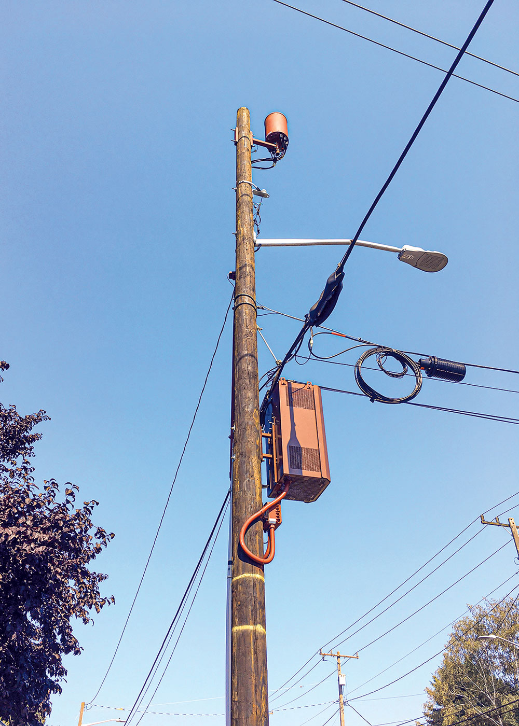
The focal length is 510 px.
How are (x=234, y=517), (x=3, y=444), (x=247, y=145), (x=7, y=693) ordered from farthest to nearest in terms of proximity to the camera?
(x=3, y=444) > (x=7, y=693) > (x=247, y=145) > (x=234, y=517)

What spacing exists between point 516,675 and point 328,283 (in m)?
39.7

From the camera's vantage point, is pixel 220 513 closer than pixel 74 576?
Yes

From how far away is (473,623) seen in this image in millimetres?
37031

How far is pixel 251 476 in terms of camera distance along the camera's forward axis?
4.32m

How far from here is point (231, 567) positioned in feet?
15.5

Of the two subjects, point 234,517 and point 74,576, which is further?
point 74,576

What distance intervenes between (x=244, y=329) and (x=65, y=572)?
23.3 feet

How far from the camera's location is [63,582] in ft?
31.5

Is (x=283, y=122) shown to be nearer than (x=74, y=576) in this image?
Yes

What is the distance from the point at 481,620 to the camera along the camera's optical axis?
3656 centimetres

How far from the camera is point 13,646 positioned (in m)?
8.85

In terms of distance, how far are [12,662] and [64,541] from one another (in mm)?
2108

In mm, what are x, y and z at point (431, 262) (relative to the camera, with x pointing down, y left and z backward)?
(-1268, -2161, -6453)

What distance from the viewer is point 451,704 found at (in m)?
36.2

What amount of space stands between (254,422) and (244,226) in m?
2.52

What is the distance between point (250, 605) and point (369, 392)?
3.77m

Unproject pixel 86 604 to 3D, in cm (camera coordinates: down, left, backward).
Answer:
(480, 344, -1020)

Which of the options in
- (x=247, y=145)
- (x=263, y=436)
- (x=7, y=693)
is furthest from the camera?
(x=7, y=693)

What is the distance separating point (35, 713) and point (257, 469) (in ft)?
29.0

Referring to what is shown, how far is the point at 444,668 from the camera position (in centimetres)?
3919

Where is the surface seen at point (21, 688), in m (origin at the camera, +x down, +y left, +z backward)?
(5.63, 4.11, -8.88)

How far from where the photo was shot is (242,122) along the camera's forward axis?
705 cm
